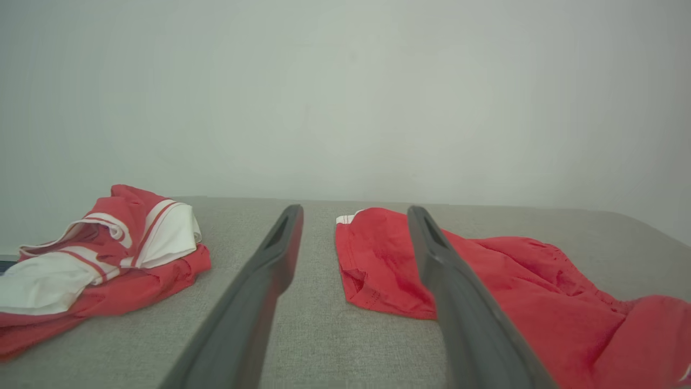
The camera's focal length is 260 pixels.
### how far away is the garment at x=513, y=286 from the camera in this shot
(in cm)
around 24.6 centimetres

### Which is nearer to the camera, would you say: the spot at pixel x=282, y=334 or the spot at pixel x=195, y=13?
the spot at pixel x=282, y=334

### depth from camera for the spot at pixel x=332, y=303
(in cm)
around 25.7 centimetres

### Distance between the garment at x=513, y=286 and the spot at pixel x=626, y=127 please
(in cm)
around 75.9 centimetres

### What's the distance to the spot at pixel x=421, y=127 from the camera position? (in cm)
around 60.4 centimetres

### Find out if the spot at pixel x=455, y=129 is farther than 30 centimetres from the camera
yes

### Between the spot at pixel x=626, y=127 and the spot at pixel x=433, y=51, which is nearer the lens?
the spot at pixel x=433, y=51

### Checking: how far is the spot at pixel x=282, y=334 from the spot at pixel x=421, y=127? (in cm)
around 52.9 centimetres

